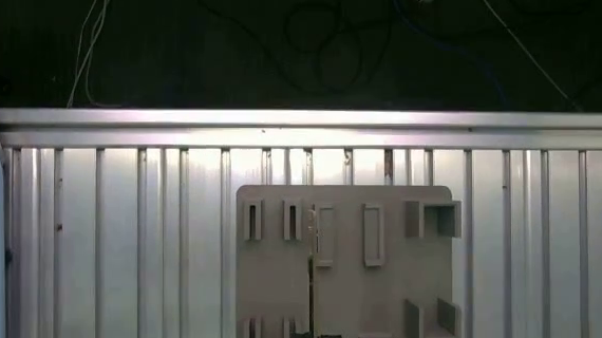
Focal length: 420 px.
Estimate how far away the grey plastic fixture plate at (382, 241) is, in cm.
40.4
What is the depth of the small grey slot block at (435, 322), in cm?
37.3
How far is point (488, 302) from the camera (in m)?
0.412
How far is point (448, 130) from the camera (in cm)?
41.7
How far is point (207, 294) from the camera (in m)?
0.400
